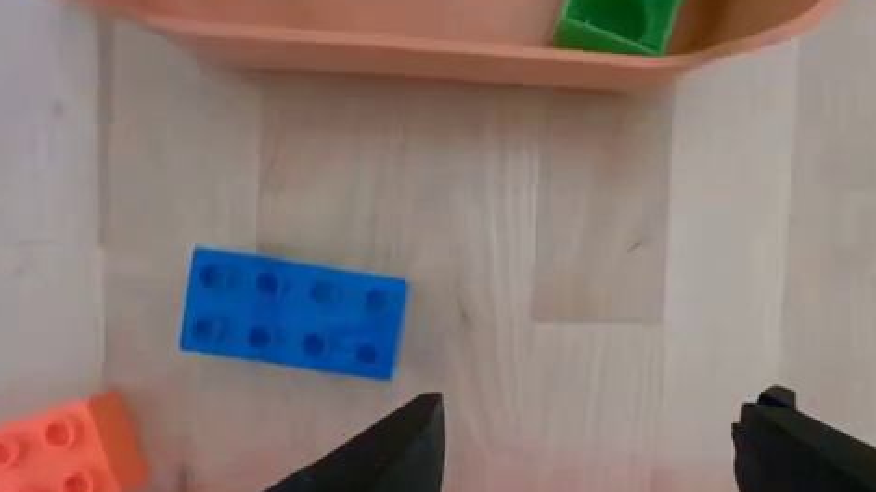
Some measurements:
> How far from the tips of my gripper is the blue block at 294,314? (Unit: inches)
around 4.2 inches
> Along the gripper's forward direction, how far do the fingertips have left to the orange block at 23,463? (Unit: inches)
around 2.0 inches
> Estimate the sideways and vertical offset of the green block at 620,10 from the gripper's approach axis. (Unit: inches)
right by 0.7 inches, then up by 3.1 inches
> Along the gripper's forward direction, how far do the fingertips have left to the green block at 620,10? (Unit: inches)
around 4.2 inches
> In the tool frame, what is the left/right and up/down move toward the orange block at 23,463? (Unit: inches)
left by 6.1 inches, then down by 1.8 inches
